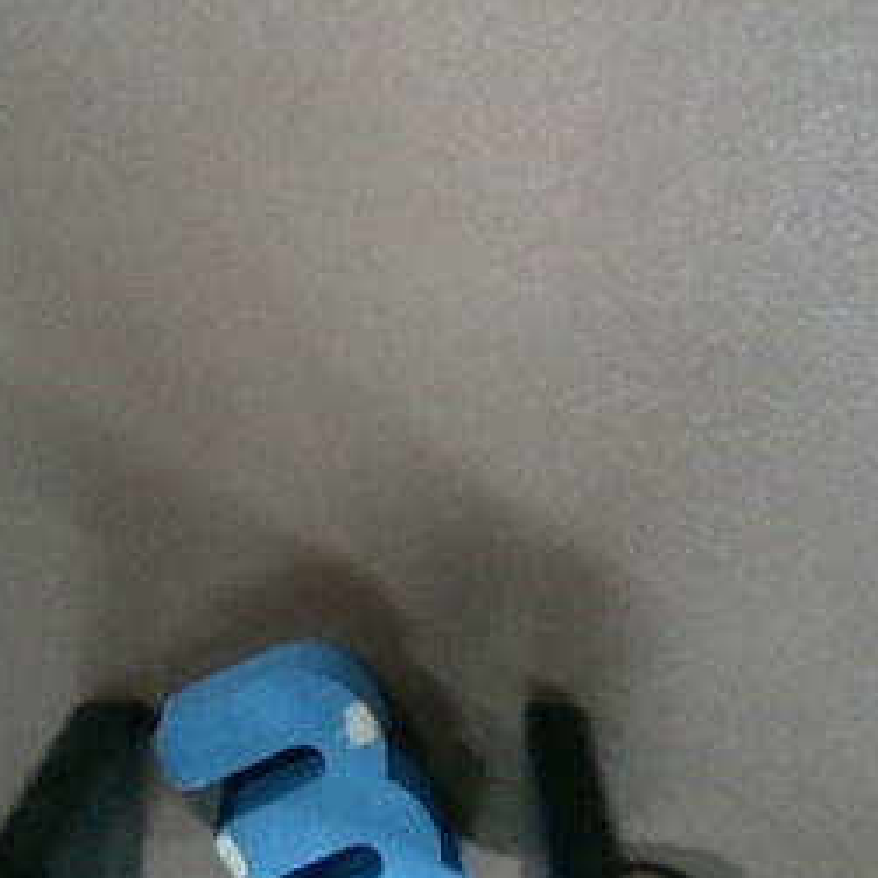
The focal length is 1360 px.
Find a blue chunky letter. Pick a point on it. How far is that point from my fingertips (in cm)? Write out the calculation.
Where the fingertips would meet: pixel (331, 828), depth ≈ 16.4 cm
Blue chunky letter: pixel (313, 813), depth ≈ 14.2 cm
Ahead = object depth − fingertip depth = 14.2 − 16.4 = -2.2 cm
Right of the fingertips ≈ -0.1 cm
Down from the fingertips ≈ -1.0 cm
Distance = √(ahead² + right² + down²) = √((-2.2)² + (-0.1)² + (-1.0)²) = 2.4 cm
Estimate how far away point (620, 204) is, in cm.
13.9
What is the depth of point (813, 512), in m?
0.147
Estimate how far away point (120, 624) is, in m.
0.150
